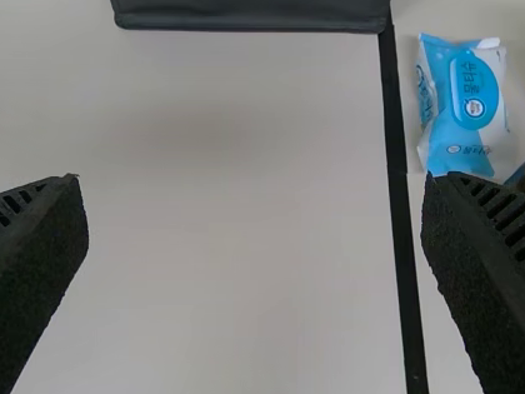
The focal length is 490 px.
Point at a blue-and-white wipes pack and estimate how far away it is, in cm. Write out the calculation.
Position in the image: (461, 105)
Endpoints: (419, 106), (504, 105)
Size in pixels = √((504 - 419)² + (106 - 105)²) = 85 px
Physical size ≈ 7.9 cm
Distance = focal length × physical size / size in pixels = 490 × 7.9 / 85 = 45.5 cm
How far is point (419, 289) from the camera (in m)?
0.43
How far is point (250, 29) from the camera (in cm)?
53.8
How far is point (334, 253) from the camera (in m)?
0.44
